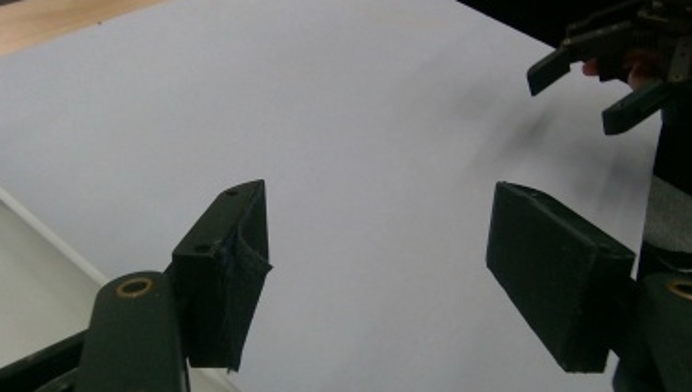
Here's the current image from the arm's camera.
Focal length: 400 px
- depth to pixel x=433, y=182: 33 centimeters.
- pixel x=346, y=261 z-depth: 27 centimeters.
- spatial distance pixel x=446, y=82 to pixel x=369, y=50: 9 centimeters.
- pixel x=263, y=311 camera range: 23 centimeters.
